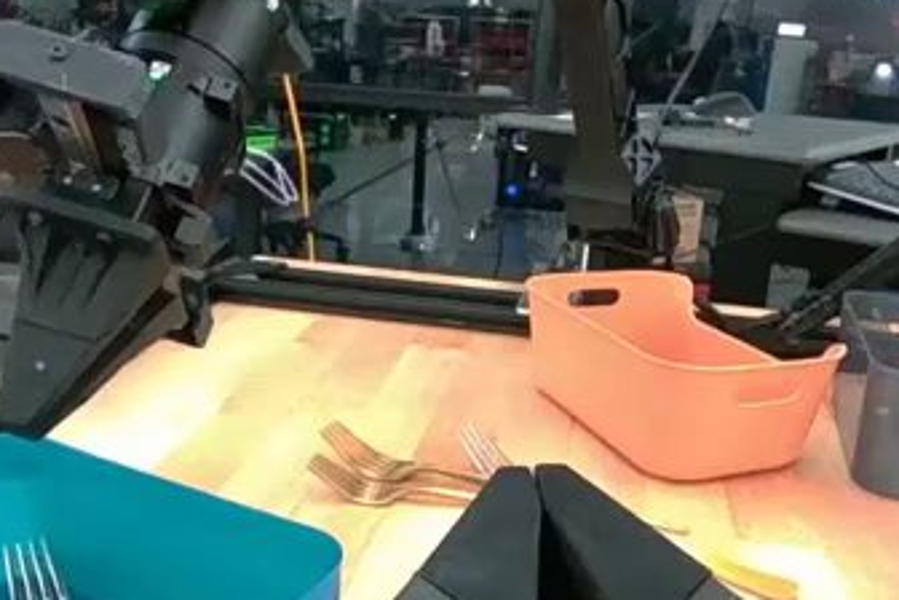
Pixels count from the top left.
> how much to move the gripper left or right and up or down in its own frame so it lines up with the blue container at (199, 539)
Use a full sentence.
To line the gripper up with the blue container at (199, 539) in its own frame, it should move 11.0 cm to the left and 13.4 cm down.
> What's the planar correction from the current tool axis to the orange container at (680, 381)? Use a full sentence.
The alignment correction needed for the orange container at (680, 381) in gripper coordinates is 12.1 cm to the right and 12.9 cm down.
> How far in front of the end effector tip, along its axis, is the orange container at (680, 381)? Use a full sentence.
Depth-wise, along the approach, the orange container at (680, 381) lies in front of the fingers by 35.8 cm.
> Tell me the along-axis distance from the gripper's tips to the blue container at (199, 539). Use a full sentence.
Projected onto the approach axis, the distance from the fingertips to the blue container at (199, 539) comes to 20.2 cm.
